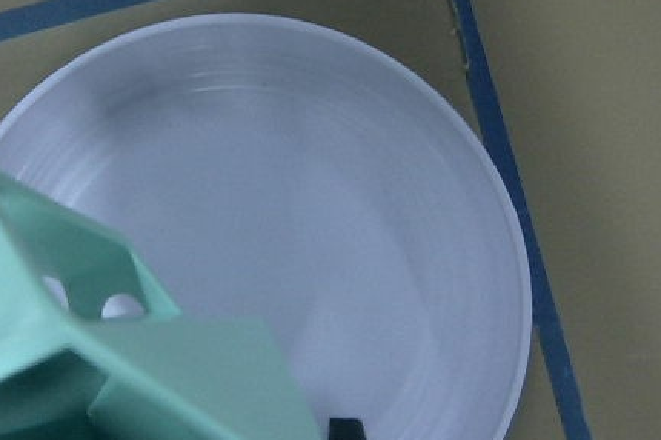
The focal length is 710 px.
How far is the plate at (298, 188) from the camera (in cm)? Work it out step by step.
Real span ≈ 18.1 cm
Edge pixels: (105, 44), (522, 379)
Span in the image = √((522 - 105)² + (379 - 44)²) = 535 px
Distance = focal length · real span / span in the image = 710 · 18.1 / 535 = 24.0 cm
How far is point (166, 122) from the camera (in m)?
0.253
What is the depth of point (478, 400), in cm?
25.4
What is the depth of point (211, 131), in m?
0.257
